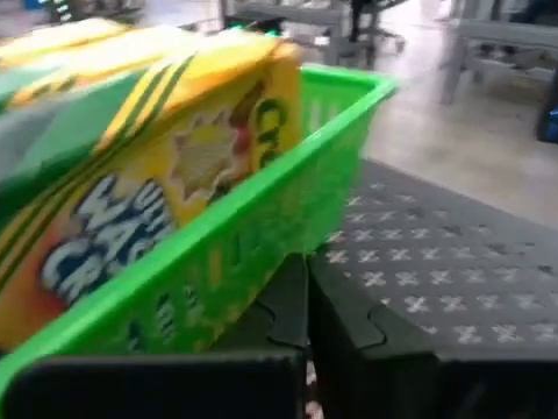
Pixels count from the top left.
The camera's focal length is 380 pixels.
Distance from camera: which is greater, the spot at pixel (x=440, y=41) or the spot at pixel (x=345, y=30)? spot at pixel (x=440, y=41)
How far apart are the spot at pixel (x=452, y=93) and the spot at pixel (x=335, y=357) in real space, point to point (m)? 3.04
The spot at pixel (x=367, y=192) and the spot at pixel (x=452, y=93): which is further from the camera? spot at pixel (x=452, y=93)
